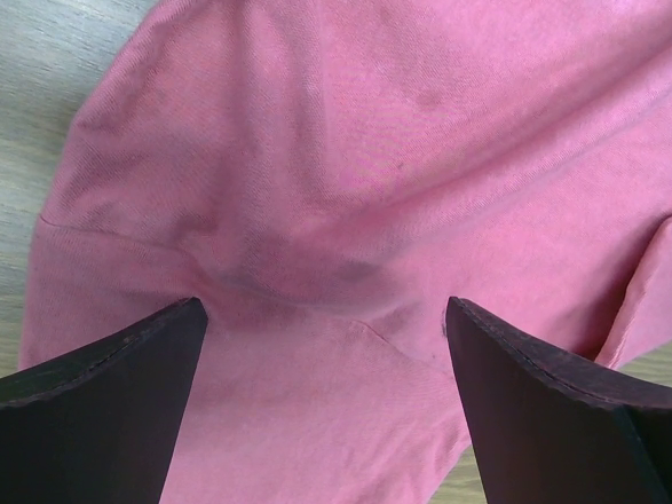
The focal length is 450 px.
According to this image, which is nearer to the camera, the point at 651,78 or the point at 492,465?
the point at 492,465

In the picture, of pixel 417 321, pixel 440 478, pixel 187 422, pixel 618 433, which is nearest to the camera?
pixel 618 433

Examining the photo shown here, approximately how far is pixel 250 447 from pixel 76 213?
0.113 m

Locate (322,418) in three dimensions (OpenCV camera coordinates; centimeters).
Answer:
(-0.6, 7.2, 19.2)

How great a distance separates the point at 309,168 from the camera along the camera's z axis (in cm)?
15.6

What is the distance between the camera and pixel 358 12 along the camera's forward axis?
0.146 metres

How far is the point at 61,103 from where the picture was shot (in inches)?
4.97

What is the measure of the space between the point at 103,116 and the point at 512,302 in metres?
0.181

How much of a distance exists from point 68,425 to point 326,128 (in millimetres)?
114

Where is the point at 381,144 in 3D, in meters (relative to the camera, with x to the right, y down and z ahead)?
(0.017, -0.039, 0.162)

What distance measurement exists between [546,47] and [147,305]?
17.7 centimetres

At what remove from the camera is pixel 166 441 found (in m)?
0.121

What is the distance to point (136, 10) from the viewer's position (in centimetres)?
12.6

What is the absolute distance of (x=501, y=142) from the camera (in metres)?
0.180

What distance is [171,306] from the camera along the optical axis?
0.134 m

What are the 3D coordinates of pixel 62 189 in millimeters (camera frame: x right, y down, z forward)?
(-81, -18, 132)

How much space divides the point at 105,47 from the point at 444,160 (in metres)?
0.119

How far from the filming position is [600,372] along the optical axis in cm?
8.3

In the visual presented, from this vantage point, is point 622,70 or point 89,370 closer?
point 89,370

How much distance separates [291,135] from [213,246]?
0.046m

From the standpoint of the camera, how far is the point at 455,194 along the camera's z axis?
0.179 m

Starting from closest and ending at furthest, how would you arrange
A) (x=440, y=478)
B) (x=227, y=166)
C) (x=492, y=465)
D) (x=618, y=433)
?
(x=618, y=433)
(x=492, y=465)
(x=227, y=166)
(x=440, y=478)

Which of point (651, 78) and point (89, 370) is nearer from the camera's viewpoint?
point (89, 370)
